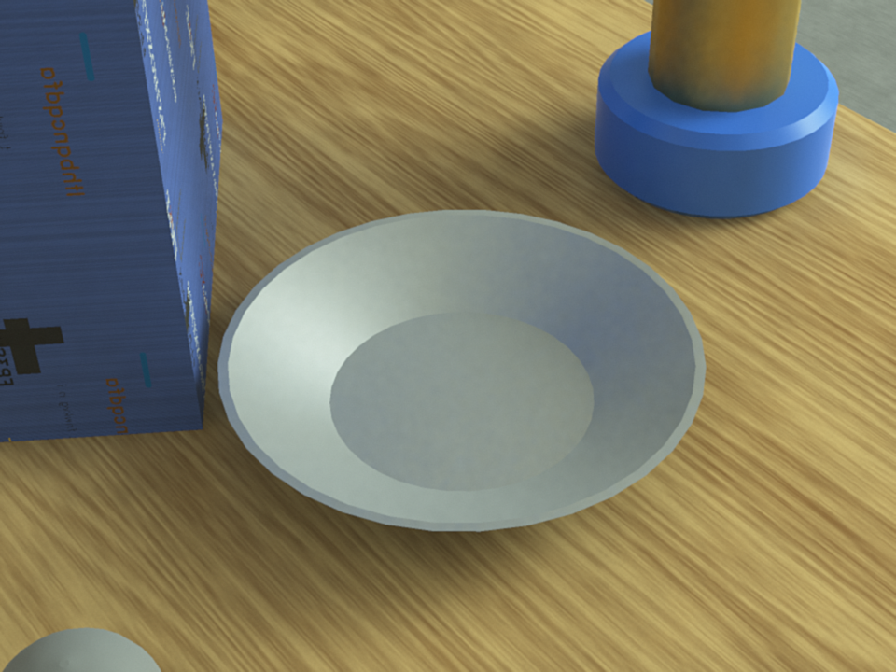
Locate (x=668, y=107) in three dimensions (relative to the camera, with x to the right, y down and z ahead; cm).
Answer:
(7.6, -7.9, 53.3)

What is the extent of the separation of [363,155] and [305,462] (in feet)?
0.581

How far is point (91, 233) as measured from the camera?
1.358 ft

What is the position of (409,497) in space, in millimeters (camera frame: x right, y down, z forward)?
(-11, 45, 429)

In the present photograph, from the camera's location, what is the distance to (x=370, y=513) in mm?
407

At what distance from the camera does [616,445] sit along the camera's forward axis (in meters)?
0.440

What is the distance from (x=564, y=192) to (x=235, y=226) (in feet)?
0.386

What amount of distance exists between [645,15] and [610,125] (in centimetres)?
13.0

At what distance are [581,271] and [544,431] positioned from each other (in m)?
0.064

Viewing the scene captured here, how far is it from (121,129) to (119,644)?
13.0 cm

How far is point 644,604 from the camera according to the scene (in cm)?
41.1

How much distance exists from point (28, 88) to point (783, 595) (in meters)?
0.235

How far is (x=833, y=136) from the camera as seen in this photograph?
58.1 cm

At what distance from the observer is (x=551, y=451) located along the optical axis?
45.0 centimetres

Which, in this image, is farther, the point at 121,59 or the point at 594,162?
the point at 594,162

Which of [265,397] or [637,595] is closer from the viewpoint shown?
[637,595]

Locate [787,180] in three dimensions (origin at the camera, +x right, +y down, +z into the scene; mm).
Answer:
(117, -54, 534)

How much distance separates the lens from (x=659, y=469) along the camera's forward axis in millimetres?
449

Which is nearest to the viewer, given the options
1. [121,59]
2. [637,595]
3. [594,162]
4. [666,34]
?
[121,59]

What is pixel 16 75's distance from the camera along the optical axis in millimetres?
382

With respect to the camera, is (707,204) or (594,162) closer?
(707,204)

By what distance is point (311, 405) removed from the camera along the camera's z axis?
0.461 m

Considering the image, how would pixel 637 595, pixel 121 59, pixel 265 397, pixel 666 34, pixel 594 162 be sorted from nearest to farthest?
pixel 121 59
pixel 637 595
pixel 265 397
pixel 666 34
pixel 594 162
